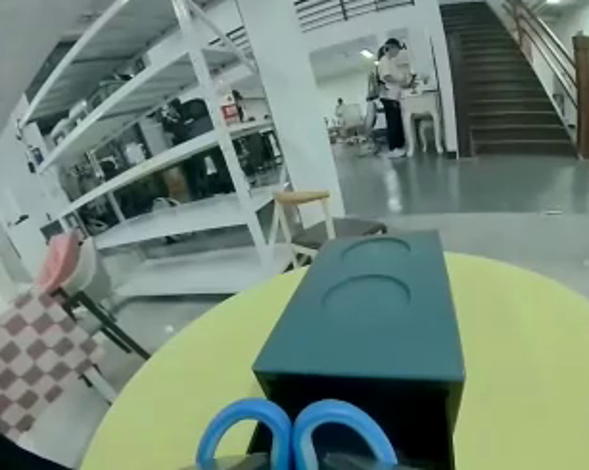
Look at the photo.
Operator: Could you figure out which of point (x=141, y=167) and point (x=75, y=240) is farther away?
Robot: Point (x=75, y=240).
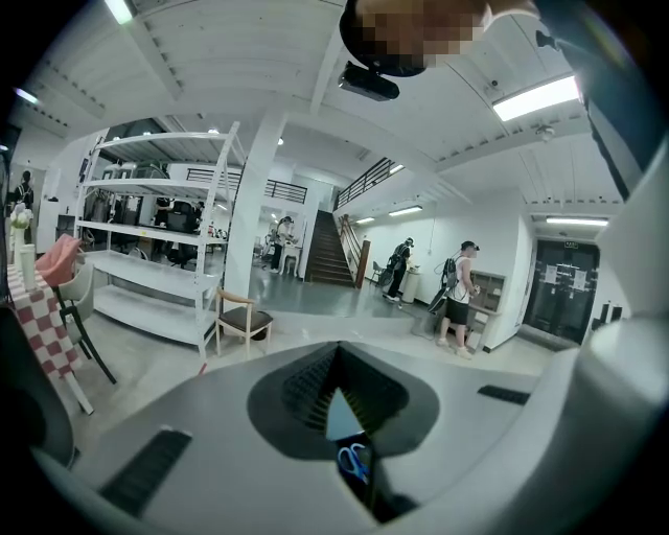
Operator: Could you figure out which of point (x=458, y=211) and point (x=234, y=354) is farther away?
Robot: Point (x=458, y=211).
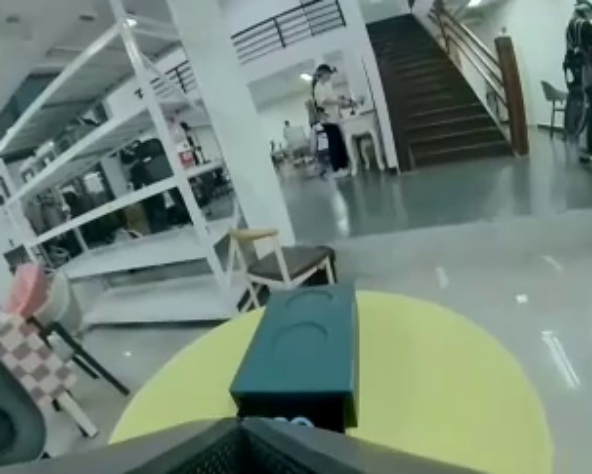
Operator: Could you figure out which of point (x=479, y=359) and point (x=108, y=422) is farther away?
Robot: Point (x=108, y=422).
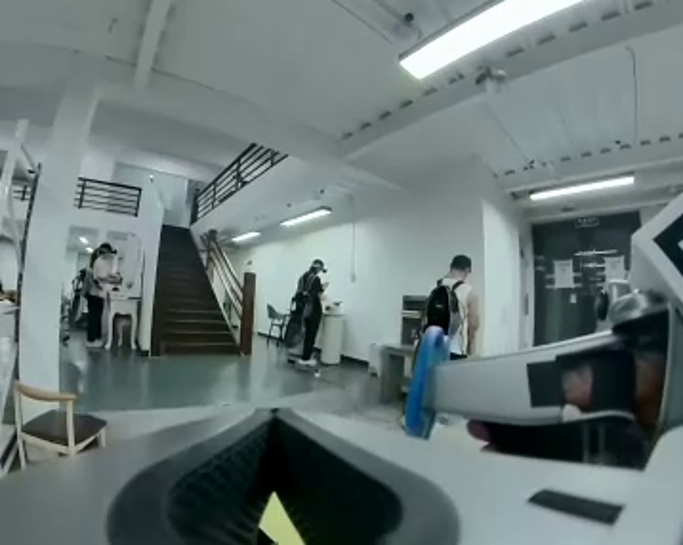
Operator: Could you figure out which of point (x=233, y=96) and point (x=247, y=6) is farther away?
Robot: Point (x=233, y=96).
